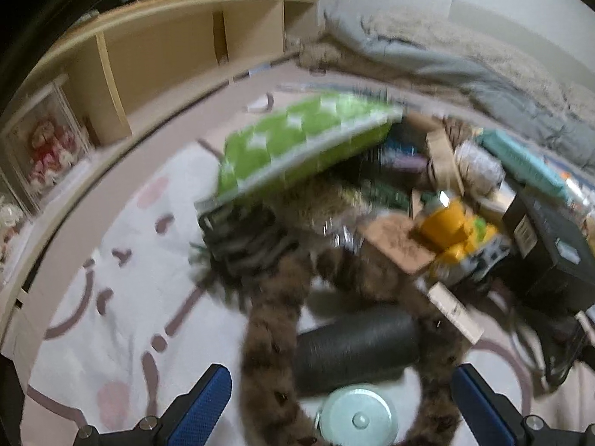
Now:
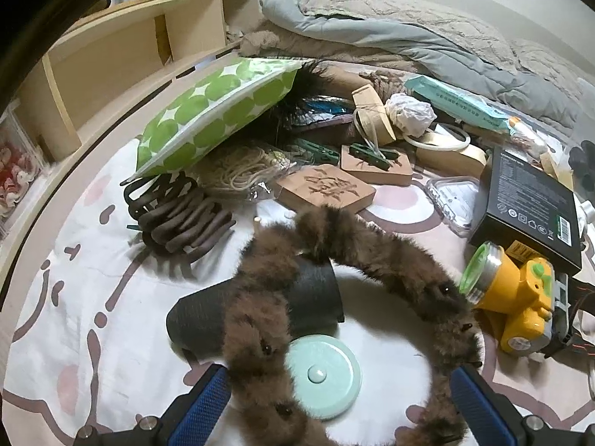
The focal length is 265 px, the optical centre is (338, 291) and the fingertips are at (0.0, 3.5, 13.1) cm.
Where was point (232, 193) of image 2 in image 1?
[313, 236]
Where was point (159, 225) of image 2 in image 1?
[238, 259]
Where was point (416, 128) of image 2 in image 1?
[484, 185]
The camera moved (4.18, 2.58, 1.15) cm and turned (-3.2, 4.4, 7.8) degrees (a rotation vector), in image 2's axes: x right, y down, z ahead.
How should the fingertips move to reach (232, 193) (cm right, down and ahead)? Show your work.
Same point in image 1: (313, 236)
Lens distortion: too large to triangulate
Depth by eye ~ 18.7 cm
Right of the camera ~ -8.4 cm
Down from the camera ~ -7.7 cm
Offset = (right, down, depth) - fingertips = (-8.4, -7.7, 18.7) - (0.0, 3.5, 13.1) = (-8.4, -11.2, 5.6) cm
Between the fingers? no
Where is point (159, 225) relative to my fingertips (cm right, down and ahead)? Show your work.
Same point in image 1: (238, 259)
Lens distortion: too large to triangulate
Depth by eye ~ 15.0 cm
Right of the camera ~ -12.6 cm
Down from the camera ~ -4.6 cm
Offset = (right, down, depth) - fingertips = (-12.6, -4.6, 15.0) - (0.0, 3.5, 13.1) = (-12.6, -8.1, 1.9) cm
Between the fingers? no
